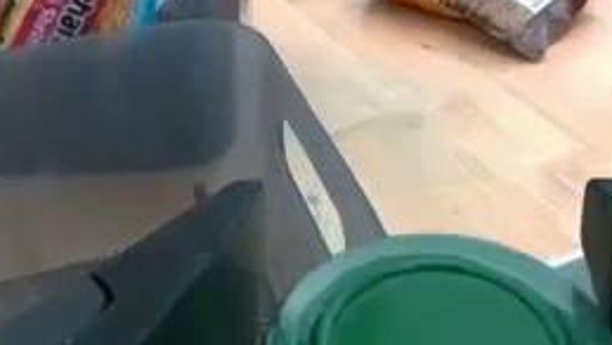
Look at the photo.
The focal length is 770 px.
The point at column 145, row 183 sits 0.29 m from the camera.
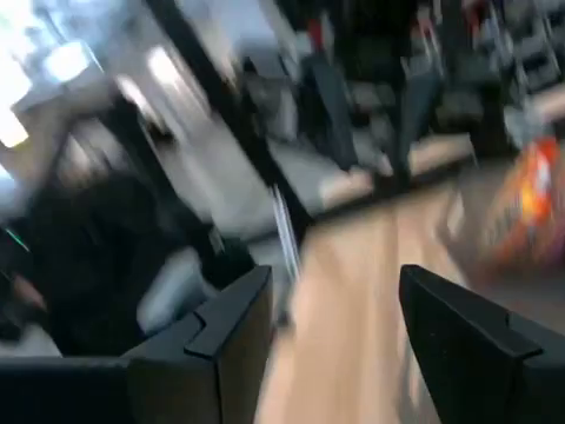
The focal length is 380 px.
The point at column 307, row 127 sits 0.26 m from the camera.
